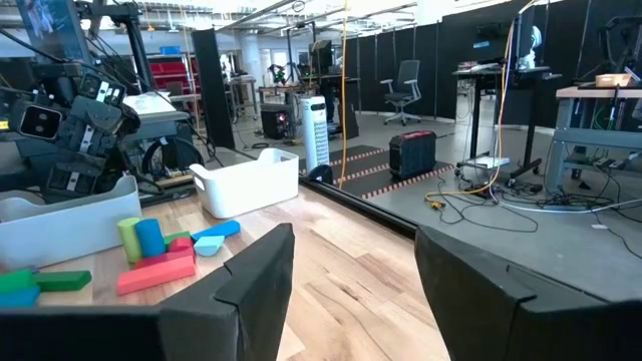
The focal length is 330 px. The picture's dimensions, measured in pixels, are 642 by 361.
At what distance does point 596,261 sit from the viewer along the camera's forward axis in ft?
6.13

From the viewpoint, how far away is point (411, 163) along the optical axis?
137.19 inches

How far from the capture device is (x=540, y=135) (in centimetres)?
371.9

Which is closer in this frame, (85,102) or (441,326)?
(441,326)

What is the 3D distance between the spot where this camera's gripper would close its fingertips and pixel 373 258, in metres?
0.35

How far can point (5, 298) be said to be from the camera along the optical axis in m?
0.38

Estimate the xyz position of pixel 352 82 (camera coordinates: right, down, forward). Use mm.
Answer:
(449, -1636, 5330)

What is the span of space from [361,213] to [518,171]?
118.94 inches

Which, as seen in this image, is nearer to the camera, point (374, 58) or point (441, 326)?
point (441, 326)

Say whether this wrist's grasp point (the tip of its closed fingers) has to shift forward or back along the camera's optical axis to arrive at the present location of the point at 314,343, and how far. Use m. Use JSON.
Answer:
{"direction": "forward", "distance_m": 0.202}

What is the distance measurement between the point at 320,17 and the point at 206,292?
5.61 metres

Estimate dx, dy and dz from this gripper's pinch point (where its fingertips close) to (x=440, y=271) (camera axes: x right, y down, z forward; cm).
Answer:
(2.2, 0.6, -1.9)

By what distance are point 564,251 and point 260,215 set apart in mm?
2133

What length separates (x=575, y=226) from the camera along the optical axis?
2.26 metres

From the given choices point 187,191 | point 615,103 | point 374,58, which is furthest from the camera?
point 374,58

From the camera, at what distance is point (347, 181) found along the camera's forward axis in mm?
3534

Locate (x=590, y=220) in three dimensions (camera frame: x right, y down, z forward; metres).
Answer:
(1.929, 0.274, 2.340)

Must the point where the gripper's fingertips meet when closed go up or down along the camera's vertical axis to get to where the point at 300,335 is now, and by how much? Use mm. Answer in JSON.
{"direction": "down", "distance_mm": 133}

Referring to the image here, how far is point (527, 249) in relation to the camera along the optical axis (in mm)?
2039

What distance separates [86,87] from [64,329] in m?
0.57

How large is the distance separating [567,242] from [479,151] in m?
1.66

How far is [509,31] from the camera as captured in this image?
2443 millimetres

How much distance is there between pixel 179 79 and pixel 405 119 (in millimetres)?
3579

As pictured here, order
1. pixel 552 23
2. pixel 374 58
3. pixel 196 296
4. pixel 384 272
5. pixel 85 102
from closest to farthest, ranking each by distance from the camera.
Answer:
pixel 196 296
pixel 384 272
pixel 85 102
pixel 552 23
pixel 374 58

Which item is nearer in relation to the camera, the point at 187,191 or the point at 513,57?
the point at 187,191

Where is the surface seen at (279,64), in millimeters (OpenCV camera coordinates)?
(-743, -1909, 5257)

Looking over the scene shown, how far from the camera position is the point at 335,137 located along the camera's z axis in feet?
15.70
